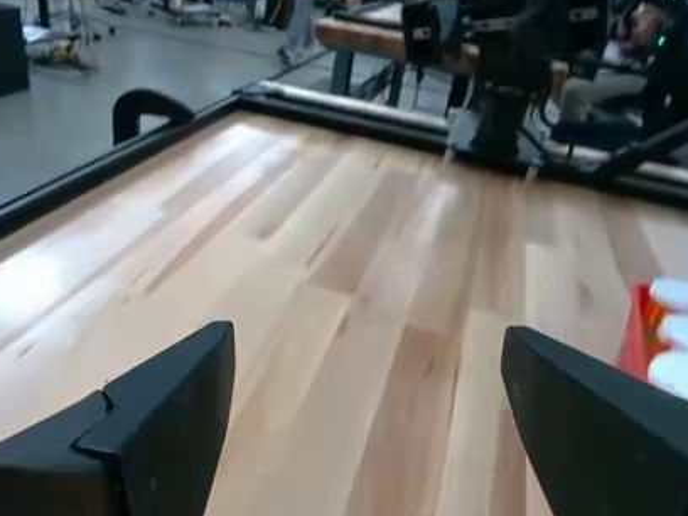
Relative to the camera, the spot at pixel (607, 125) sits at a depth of 214.0 cm.
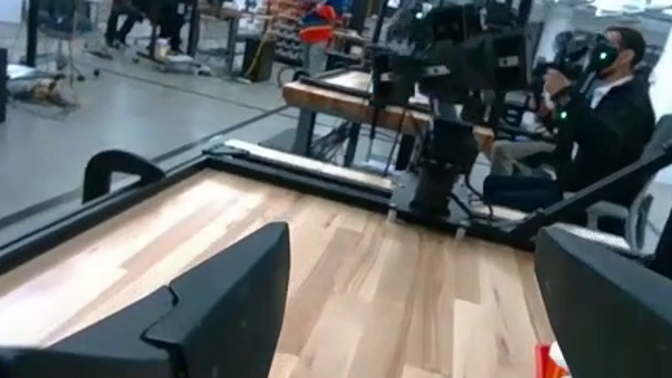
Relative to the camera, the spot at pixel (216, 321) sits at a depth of 7.1 cm.
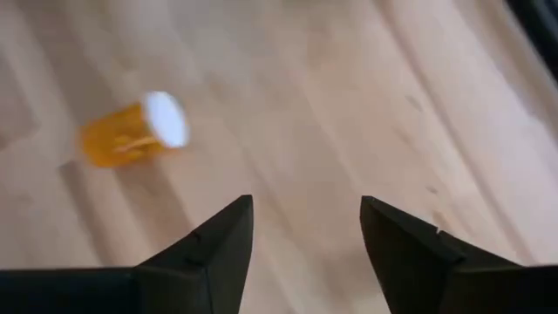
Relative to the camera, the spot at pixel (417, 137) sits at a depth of 23.3 cm.
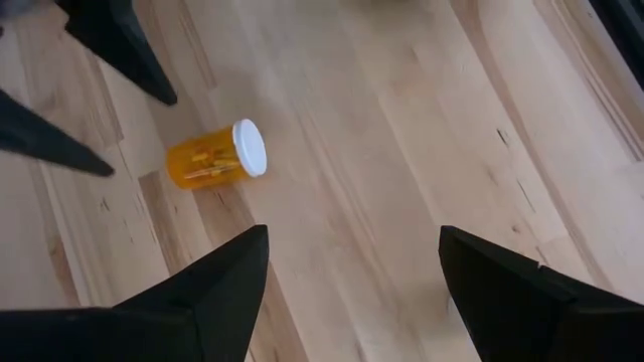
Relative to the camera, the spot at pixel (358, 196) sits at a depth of 26.6 cm.
